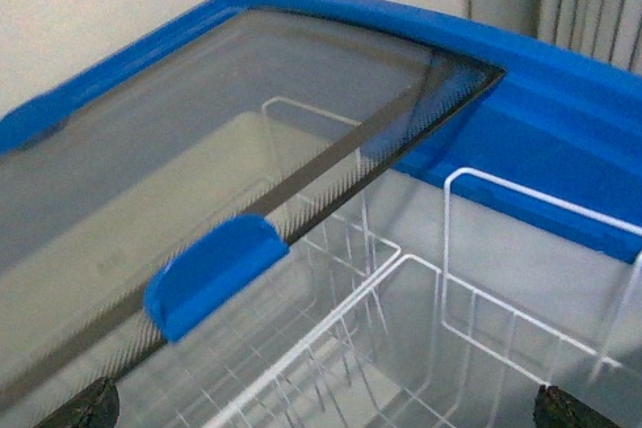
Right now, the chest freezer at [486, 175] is 31.9 centimetres from the gripper tips.
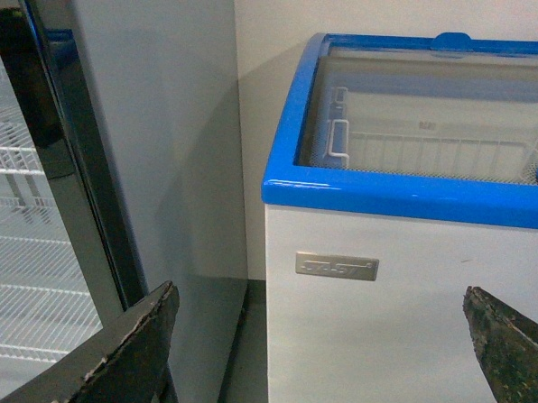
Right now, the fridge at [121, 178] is 31.9 centimetres from the gripper tips.
